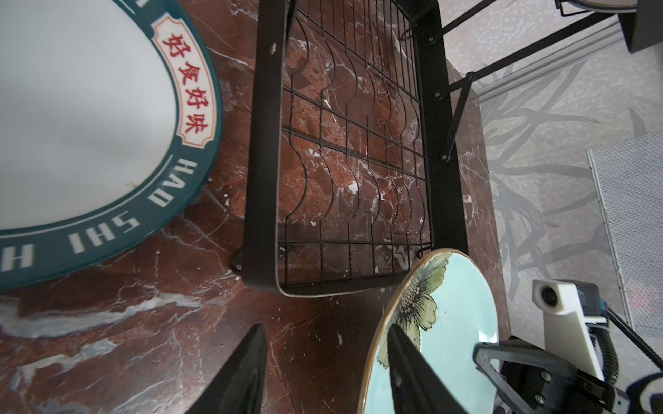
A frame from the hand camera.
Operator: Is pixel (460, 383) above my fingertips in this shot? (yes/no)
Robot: No.
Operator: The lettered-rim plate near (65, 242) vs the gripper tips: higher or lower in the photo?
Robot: Higher.
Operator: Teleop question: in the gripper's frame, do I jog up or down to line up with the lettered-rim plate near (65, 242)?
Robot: Up.
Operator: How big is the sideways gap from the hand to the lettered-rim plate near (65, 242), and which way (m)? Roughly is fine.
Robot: Left: 0.13m.
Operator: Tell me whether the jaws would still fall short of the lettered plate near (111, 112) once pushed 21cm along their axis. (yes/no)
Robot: No.
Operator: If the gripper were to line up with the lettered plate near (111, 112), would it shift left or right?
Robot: Left.
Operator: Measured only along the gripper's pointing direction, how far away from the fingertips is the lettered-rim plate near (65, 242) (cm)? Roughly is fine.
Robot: 3cm.
